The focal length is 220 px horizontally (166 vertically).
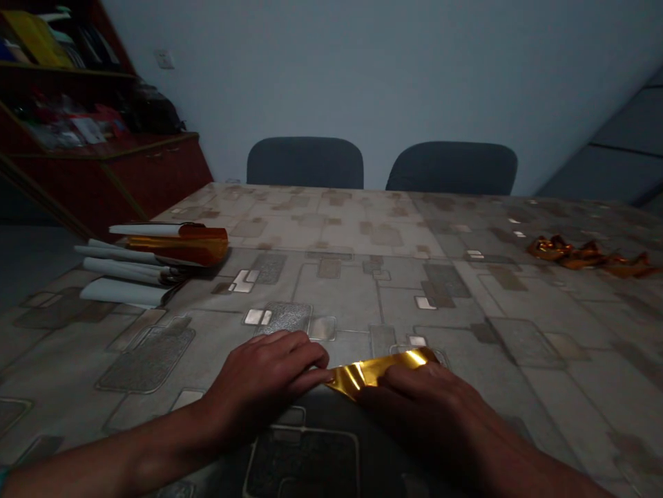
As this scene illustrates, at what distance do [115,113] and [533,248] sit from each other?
2.03 meters

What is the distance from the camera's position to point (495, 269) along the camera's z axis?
0.40m

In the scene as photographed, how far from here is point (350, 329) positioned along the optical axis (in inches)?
11.18

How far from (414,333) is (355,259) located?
7.05 inches

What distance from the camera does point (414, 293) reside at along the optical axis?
34.2 cm

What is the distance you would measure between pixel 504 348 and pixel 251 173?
838mm

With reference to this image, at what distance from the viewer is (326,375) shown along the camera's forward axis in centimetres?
22.4

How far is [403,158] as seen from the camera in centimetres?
70.7

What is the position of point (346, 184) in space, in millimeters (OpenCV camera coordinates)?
(50, -306, 770)

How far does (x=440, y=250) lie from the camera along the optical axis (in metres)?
0.44

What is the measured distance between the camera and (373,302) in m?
0.32

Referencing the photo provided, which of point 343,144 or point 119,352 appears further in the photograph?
point 343,144

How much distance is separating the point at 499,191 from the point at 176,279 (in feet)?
3.03

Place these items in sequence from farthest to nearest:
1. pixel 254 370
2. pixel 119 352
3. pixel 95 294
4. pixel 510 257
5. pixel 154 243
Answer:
pixel 510 257 > pixel 154 243 > pixel 95 294 > pixel 119 352 > pixel 254 370

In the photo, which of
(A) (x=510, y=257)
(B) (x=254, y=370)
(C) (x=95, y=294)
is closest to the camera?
(B) (x=254, y=370)

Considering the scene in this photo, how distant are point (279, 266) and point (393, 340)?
0.739 ft

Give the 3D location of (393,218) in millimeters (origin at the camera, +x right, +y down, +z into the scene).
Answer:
(154, -103, 548)

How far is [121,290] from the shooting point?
0.31m

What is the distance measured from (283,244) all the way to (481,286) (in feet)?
1.18

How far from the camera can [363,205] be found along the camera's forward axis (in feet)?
1.99

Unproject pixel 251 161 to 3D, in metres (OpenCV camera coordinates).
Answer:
(-0.273, -0.393, 0.720)

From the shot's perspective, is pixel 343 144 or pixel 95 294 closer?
pixel 95 294

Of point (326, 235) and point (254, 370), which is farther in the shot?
point (326, 235)
